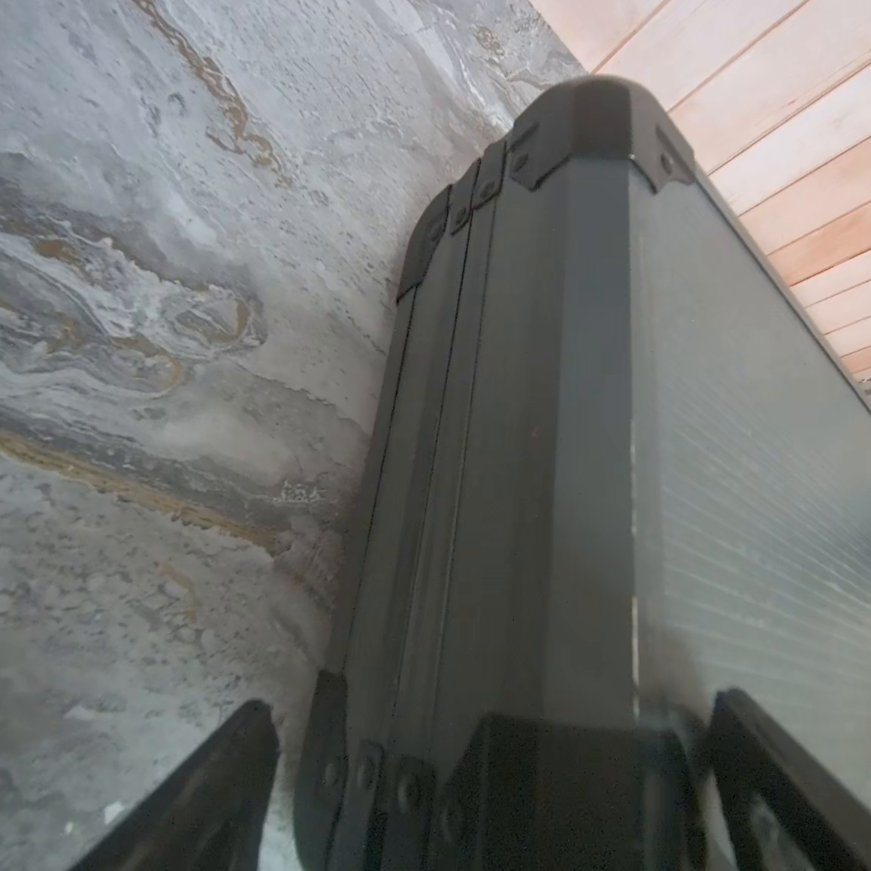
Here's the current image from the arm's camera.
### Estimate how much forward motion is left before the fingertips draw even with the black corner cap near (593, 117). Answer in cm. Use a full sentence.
The remaining forward travel before the fingers are even with the black corner cap near (593, 117) is 9.7 centimetres.

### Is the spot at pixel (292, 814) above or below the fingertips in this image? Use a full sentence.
The spot at pixel (292, 814) appears below the fingertips in the image.

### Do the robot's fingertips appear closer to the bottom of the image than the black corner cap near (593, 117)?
Yes.

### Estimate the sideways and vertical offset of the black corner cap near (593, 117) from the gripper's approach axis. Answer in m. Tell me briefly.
It's 0.027 metres to the right and 0.097 metres up.

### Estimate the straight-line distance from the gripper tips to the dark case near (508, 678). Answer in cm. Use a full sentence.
The distance separating the dark case near (508, 678) from the fingertips is 1.0 centimetres.

